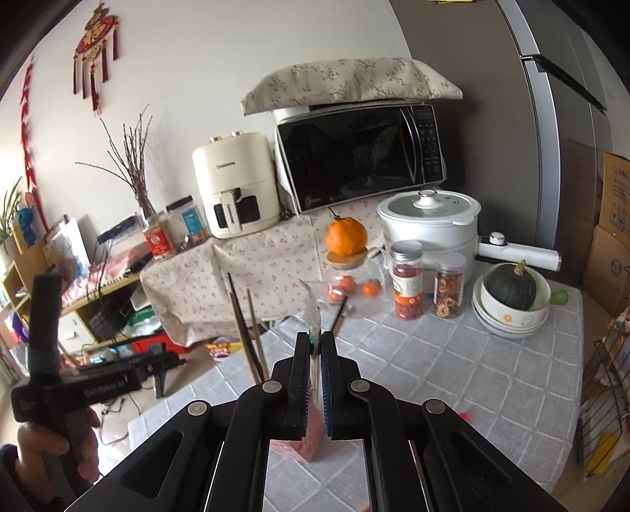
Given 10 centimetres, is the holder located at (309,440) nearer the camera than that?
no
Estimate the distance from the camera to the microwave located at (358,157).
57.3 centimetres
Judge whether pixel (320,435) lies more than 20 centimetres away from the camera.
yes
